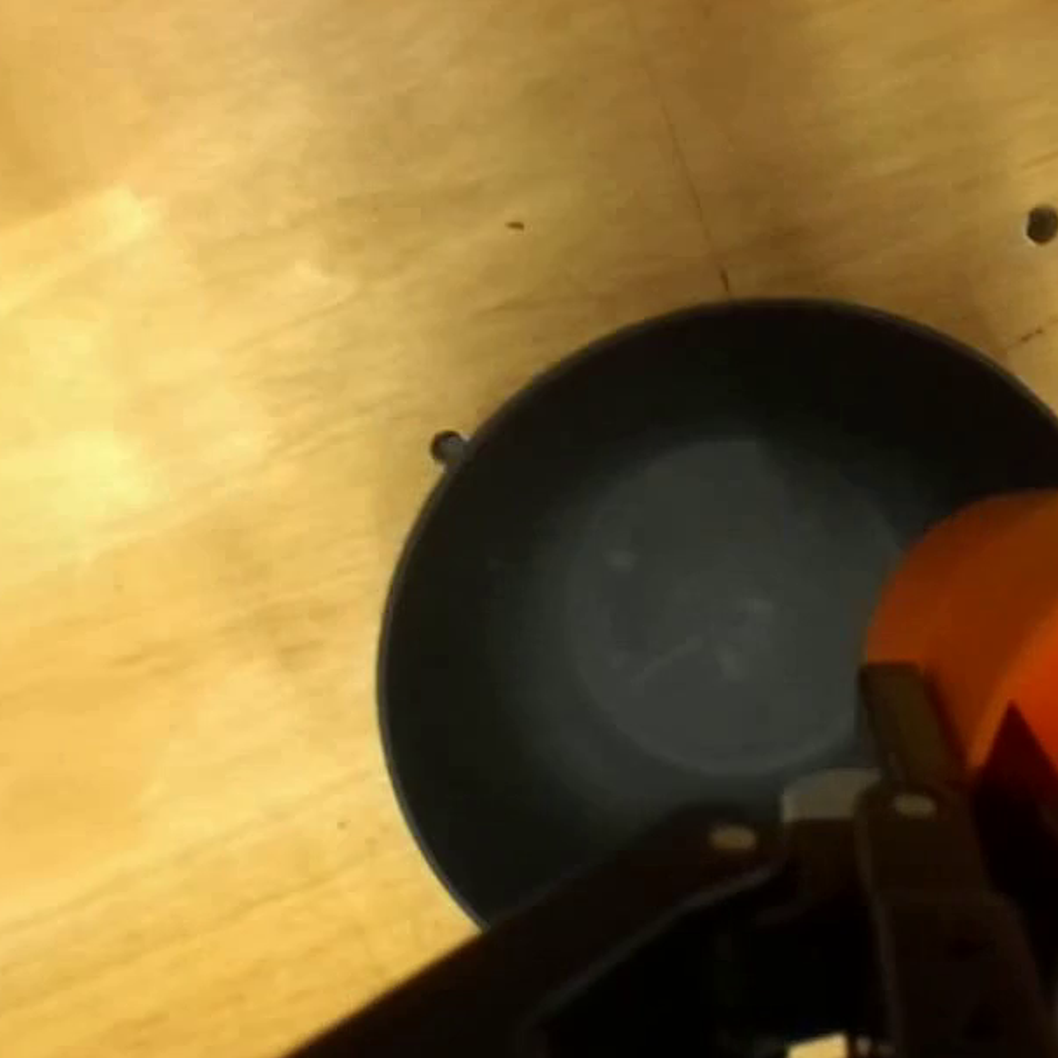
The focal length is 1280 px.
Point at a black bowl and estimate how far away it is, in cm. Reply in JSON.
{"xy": [673, 519], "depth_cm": 33.7}
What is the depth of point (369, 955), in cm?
37.8
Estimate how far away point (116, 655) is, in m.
0.343
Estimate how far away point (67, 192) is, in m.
0.306
